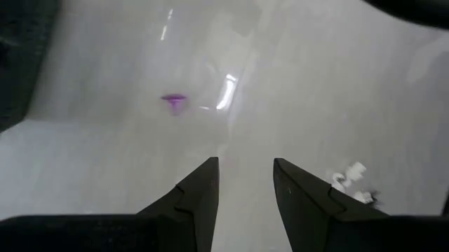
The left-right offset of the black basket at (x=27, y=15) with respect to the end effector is 18.2 cm left.
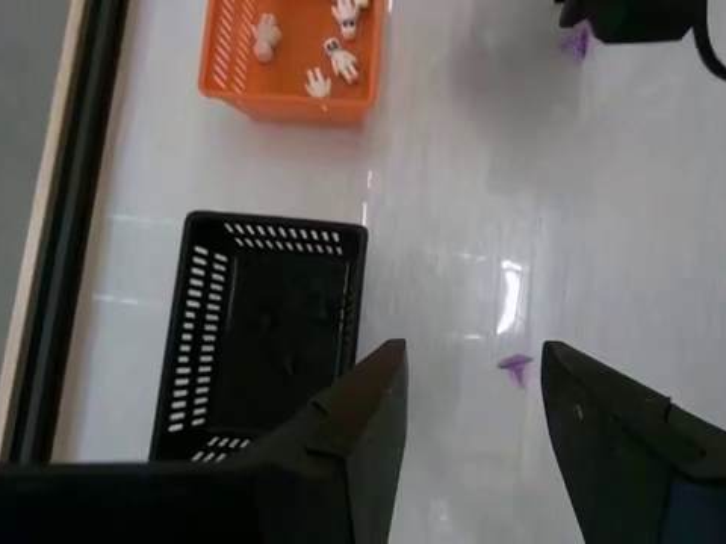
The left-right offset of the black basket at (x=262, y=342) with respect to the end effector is 12.9 cm left.
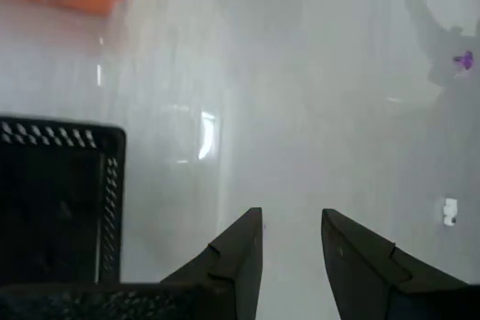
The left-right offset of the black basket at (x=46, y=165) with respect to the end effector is 16.5 cm left.
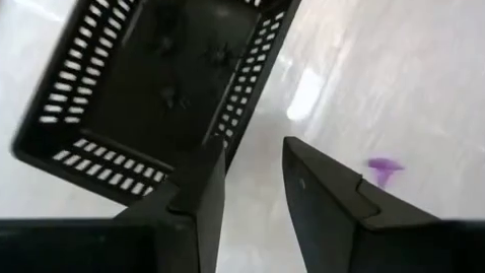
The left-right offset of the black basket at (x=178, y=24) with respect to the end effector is 4.3 cm left.
